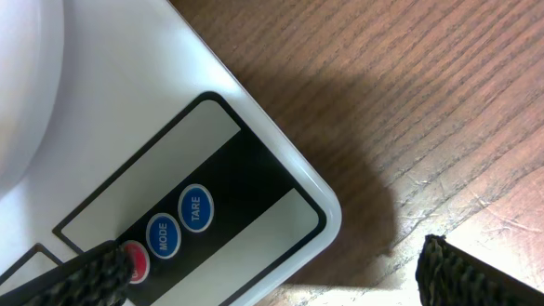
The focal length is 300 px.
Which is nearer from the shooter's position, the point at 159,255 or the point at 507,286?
the point at 507,286

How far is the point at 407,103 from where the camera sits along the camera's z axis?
10.4cm

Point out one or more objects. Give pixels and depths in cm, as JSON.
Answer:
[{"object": "red button", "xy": [136, 263], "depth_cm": 9.5}]

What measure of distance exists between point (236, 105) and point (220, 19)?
3.8cm

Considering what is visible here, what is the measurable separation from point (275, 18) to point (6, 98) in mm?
82

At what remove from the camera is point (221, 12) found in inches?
4.12

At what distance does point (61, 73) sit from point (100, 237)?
0.050 meters

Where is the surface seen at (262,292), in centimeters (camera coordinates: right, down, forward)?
(-0.3, 4.5, 9.8)

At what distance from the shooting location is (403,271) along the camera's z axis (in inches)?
4.32

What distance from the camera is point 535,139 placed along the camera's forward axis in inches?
4.04

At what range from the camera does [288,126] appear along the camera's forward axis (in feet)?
0.351

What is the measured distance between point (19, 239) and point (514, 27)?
0.175m

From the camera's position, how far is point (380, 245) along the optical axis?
0.109 meters

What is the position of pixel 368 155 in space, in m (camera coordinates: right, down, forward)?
(0.034, 0.001, 0.106)

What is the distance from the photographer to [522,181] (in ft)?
0.342

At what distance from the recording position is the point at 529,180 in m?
0.104

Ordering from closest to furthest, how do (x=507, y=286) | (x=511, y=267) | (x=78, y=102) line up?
(x=507, y=286)
(x=78, y=102)
(x=511, y=267)
